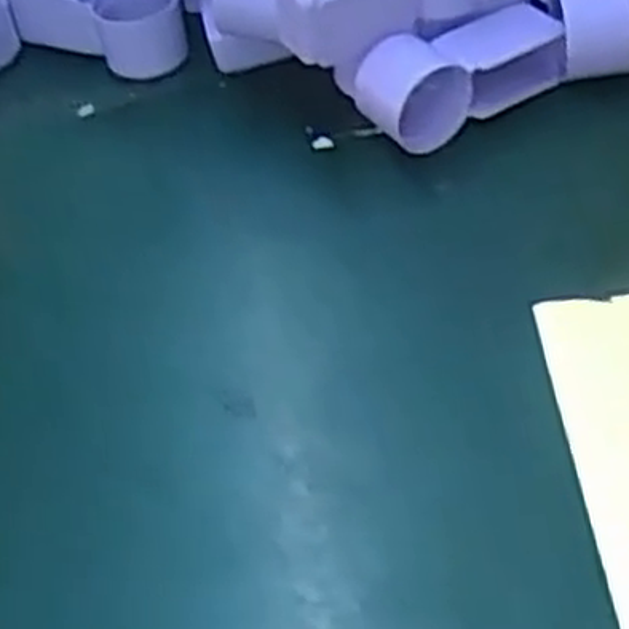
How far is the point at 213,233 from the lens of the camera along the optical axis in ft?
1.45

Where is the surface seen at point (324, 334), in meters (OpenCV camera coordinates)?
(0.004, 0.007, 0.407)

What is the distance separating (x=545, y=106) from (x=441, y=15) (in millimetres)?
58

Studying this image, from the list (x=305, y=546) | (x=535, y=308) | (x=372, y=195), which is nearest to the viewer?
(x=305, y=546)

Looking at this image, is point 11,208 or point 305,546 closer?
point 305,546

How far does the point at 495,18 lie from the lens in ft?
1.55

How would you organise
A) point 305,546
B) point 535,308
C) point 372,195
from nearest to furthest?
point 305,546 < point 535,308 < point 372,195

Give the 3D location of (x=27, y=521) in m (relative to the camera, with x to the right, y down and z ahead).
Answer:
(-0.090, 0.065, 0.365)

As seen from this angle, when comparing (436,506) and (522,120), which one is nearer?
(436,506)

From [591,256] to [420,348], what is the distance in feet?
0.24

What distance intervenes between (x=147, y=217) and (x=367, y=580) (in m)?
0.18

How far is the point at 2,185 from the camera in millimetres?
476

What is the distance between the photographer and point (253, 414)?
1.269 feet

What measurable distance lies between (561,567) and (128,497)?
0.14m

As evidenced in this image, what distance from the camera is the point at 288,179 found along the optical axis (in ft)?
1.53

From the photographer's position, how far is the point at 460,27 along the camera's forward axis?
1.523ft

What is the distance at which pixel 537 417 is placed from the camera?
0.37 metres

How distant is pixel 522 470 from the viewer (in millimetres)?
360

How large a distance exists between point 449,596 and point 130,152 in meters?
0.24

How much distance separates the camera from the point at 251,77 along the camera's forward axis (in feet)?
1.66

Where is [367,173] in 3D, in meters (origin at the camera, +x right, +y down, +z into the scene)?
(0.022, -0.058, 0.464)

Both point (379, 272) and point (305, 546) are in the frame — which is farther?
point (379, 272)

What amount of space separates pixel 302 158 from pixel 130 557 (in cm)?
19.1
